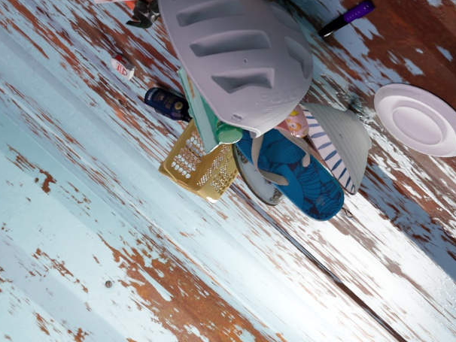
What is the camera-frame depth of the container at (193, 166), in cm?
145.5
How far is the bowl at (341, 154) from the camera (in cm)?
113.9
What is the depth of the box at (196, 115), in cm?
134.6
